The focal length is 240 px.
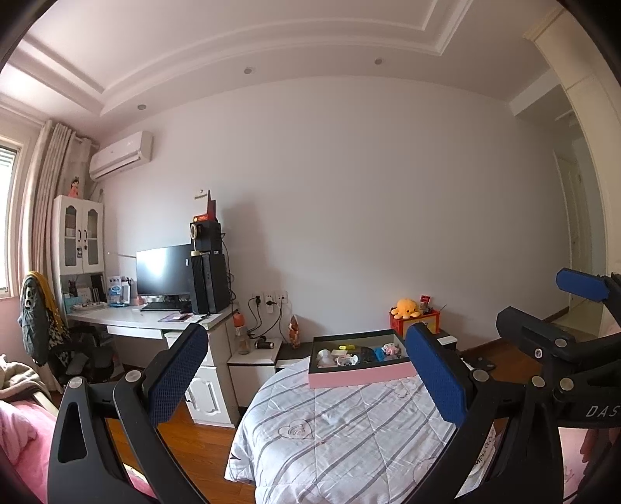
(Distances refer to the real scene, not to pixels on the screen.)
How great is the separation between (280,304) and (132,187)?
173.6 cm

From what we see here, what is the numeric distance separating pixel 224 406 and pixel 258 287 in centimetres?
85.3

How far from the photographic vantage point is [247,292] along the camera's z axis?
1.67m

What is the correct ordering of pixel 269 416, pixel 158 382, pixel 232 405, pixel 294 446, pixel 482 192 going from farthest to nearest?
1. pixel 482 192
2. pixel 232 405
3. pixel 269 416
4. pixel 294 446
5. pixel 158 382

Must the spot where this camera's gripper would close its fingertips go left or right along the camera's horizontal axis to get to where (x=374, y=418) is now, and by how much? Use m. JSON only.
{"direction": "right", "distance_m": 0.138}

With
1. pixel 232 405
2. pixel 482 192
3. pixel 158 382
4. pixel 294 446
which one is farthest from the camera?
pixel 482 192

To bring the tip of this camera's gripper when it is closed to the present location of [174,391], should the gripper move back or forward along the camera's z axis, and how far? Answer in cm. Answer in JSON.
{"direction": "back", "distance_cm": 5.5}

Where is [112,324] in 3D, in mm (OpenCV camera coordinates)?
(-1261, 457, 1150)

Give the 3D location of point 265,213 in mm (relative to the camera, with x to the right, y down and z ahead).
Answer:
(-276, -294, 1676)

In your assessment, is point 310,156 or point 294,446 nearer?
point 294,446

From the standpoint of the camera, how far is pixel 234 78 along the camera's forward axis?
1.55m

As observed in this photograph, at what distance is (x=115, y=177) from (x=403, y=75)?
2.95m

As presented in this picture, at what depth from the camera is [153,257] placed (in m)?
1.54

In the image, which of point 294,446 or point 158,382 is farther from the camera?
point 294,446

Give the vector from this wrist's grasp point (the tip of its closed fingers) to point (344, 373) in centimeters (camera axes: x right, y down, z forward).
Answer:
(9.8, 25.4, 39.3)

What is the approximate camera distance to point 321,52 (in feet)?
4.37

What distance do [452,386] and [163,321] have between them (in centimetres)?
145.5

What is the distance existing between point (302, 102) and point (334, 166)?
652 millimetres

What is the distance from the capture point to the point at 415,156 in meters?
1.65

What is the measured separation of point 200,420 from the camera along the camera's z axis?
3.752 feet

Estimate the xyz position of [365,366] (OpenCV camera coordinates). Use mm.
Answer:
(147, 270, 521)

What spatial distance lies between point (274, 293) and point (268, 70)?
1.79 m

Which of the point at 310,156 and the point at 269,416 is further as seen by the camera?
the point at 310,156

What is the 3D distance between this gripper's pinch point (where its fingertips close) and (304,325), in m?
1.58

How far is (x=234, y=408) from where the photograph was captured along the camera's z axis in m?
1.24

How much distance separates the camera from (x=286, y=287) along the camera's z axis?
1656 millimetres

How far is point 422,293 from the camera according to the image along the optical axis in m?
1.62
